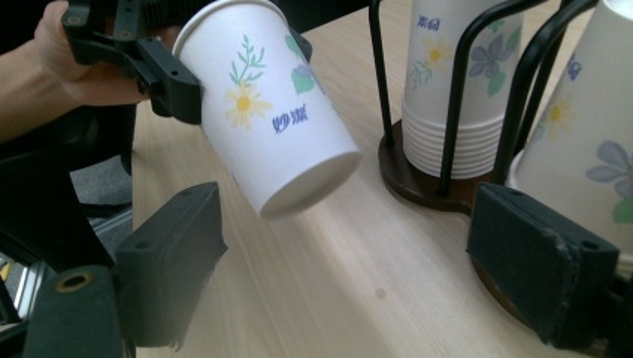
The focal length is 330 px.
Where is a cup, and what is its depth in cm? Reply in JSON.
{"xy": [273, 126], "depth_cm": 12.3}
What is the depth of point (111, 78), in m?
0.232
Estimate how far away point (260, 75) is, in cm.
12.6
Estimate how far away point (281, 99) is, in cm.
12.5
